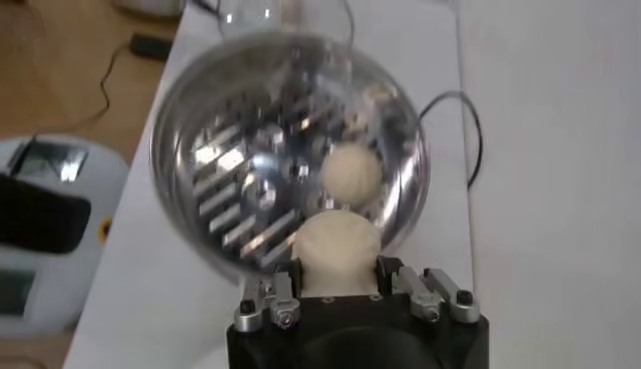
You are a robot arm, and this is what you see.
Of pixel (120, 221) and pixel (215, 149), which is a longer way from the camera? Pixel (120, 221).
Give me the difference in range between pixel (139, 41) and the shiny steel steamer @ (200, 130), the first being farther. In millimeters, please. About 979 millimetres.
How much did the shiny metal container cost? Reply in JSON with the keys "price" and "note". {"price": null, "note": "The photo doesn't show what the metal container cost, so I can't tell."}
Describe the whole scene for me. A black gripper with metal finger joints holds a pale, rounded item at the edge of a shiny, round metal container with holes and slots, and another pale round item sits inside it. The container rests on a white surface, with a dark cable to its right and clear glass-like objects behind it. On the left, a whitish device with a black part is partly in view, with a brown floor beyond.
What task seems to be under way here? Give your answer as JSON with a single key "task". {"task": "moving pale, round, bun-like items into or out of a round metal steamer with a gripper"}
